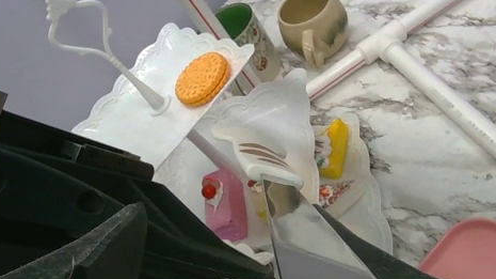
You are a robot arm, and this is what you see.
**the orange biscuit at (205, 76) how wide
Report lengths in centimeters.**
4.6 cm

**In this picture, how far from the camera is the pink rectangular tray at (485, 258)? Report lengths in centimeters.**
It's roughly 40.2 cm from the lens.

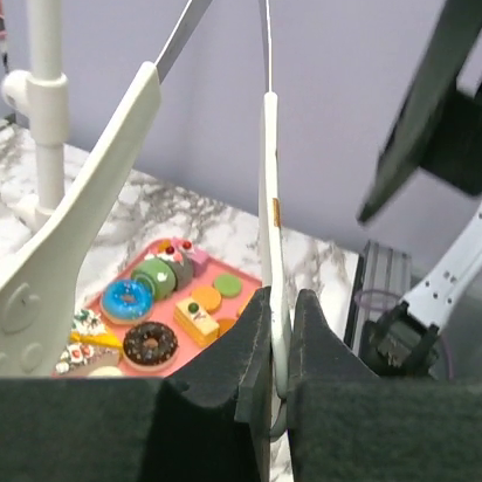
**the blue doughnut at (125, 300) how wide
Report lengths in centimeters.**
6.6 cm

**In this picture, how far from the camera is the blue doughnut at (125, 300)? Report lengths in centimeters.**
It's roughly 62.0 cm from the lens.

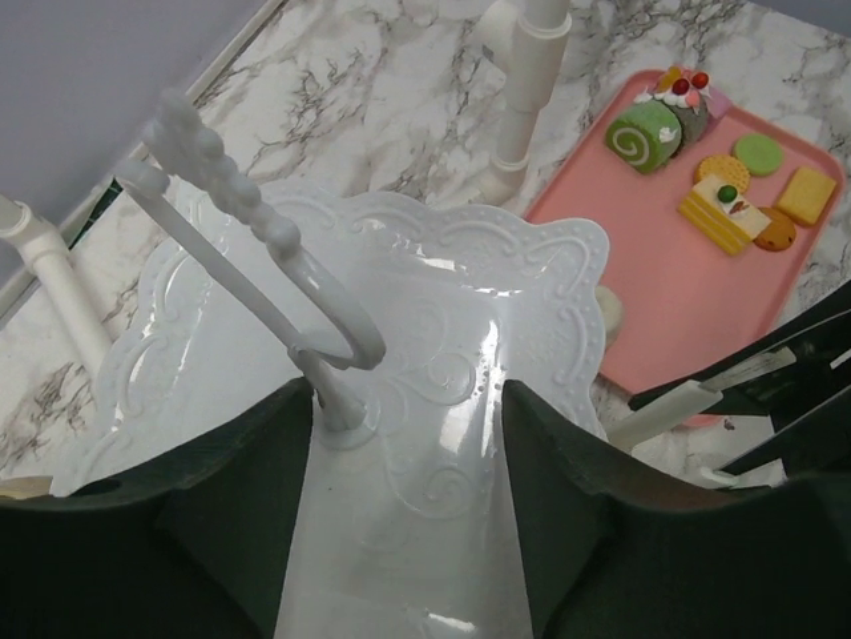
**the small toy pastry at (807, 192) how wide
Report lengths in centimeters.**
3.7 cm

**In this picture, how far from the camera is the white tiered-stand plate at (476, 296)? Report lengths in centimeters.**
It's roughly 17.0 cm from the lens.

